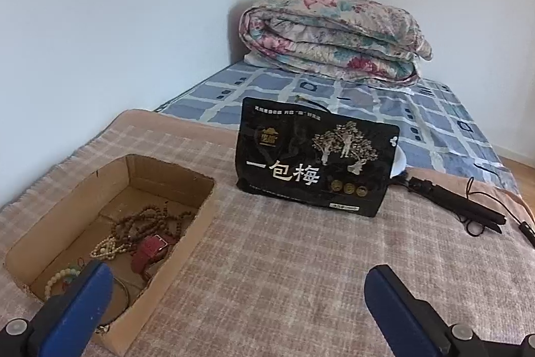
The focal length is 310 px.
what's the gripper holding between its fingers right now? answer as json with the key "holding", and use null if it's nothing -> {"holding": null}
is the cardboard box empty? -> no, it has some beaded strings and a red item in it.
how big is the black snack bag located at (317,157) lengthwise
Measure in inches. A rough figure will do. Leave out the unit. -> 9
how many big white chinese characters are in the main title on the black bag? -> there are three big white characters.
